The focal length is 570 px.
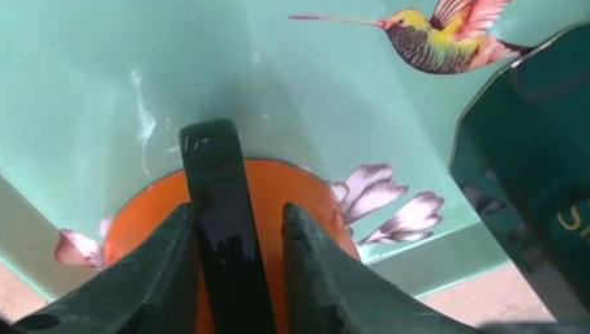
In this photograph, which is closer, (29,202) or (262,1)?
(262,1)

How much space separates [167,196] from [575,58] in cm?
12.6

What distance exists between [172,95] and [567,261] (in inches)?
4.49

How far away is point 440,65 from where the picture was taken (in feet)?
0.568

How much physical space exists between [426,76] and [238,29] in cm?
6.2

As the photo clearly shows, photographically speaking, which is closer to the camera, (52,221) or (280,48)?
(280,48)

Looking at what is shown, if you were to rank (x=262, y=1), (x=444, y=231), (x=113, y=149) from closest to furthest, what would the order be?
1. (x=262, y=1)
2. (x=113, y=149)
3. (x=444, y=231)

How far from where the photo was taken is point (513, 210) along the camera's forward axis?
0.561ft

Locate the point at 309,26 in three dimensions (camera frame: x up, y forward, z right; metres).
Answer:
(0.038, 0.152, 0.004)

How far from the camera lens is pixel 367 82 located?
0.561ft

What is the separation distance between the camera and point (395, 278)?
0.239 meters

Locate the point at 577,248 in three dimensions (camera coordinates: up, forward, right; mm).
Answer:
(-21, 152, 72)

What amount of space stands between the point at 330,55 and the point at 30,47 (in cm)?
8.0

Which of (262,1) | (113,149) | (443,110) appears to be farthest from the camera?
(443,110)

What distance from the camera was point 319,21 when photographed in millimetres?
152

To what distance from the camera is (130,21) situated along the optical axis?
0.138 metres

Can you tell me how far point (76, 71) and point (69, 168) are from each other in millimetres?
36

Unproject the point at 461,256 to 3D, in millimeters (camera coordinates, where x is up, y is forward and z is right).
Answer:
(-36, 238, 67)

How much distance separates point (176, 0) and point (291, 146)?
0.063 metres

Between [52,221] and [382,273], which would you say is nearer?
[52,221]

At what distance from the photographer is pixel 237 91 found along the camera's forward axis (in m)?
0.161

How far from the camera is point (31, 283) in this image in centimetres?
17.5

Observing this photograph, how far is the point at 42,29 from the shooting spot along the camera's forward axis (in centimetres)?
13.4
